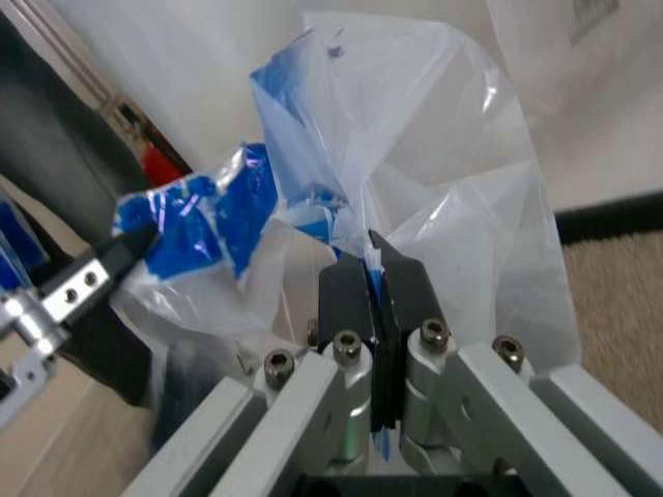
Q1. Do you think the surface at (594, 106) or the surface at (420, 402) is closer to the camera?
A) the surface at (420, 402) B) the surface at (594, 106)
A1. A

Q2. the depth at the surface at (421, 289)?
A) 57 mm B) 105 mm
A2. B

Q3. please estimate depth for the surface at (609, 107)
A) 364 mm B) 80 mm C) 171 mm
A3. A

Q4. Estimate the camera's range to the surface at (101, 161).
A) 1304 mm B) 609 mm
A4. B

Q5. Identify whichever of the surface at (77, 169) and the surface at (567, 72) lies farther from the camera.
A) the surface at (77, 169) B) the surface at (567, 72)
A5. A

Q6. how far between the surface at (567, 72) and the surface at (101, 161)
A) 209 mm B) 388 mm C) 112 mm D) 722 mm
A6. D

